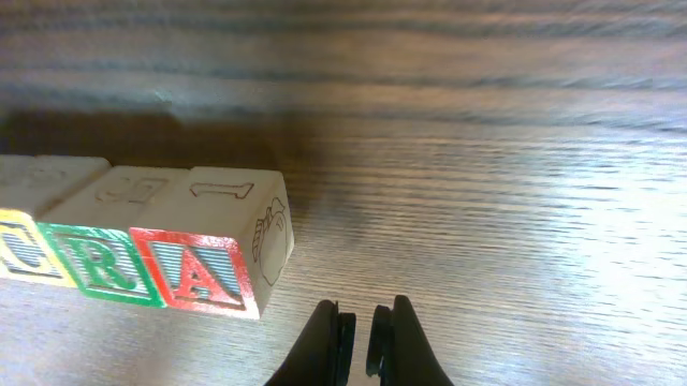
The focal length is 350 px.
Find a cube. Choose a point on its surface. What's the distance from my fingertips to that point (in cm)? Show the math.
Where the fingertips would meet: pixel (339, 319), depth ≈ 9.5 cm
Cube: pixel (213, 237), depth ≈ 8.0 cm
Ahead = object depth − fingertip depth = 8.0 − 9.5 = -1.5 cm
Right of the fingertips ≈ -2.9 cm
Down from the fingertips ≈ -2.4 cm
Distance = √(ahead² + right² + down²) = √((-1.5)² + (-2.9)² + (-2.4)²) = 4.1 cm
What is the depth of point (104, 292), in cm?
10.4
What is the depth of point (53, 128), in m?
0.114
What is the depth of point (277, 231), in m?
0.101
